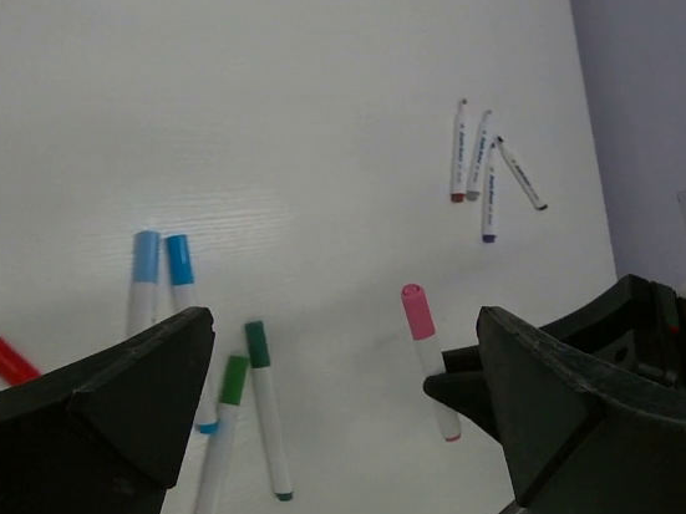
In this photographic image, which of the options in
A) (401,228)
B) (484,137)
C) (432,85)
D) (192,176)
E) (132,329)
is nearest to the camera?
(132,329)

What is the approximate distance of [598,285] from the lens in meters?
0.657

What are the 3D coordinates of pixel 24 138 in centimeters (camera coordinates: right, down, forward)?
(-16.5, -6.1, 25.7)

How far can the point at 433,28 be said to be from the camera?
0.483 m

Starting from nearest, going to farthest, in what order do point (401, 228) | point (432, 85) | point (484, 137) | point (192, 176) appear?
point (192, 176) < point (401, 228) < point (432, 85) < point (484, 137)

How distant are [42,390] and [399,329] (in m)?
0.344

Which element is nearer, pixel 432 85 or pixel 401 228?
pixel 401 228

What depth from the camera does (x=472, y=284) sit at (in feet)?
1.579

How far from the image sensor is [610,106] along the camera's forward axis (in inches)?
27.79

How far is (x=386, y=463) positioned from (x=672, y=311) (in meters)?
0.251

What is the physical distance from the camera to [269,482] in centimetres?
32.3

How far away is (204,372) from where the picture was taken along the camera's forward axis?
0.146 meters

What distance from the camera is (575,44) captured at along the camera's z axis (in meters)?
0.686

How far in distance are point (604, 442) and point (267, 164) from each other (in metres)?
0.306

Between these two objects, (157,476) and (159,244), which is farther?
(159,244)

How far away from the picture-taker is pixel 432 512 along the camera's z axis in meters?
0.414

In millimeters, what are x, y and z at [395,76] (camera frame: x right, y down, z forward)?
(48, -164, 441)

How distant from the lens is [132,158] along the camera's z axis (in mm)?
290

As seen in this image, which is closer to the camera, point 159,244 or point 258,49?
point 159,244

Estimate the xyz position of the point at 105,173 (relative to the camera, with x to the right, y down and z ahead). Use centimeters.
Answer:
(-13.4, -4.7, 28.0)

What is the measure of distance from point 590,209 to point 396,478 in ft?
1.561

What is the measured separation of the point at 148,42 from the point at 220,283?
0.507 ft

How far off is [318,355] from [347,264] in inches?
2.94
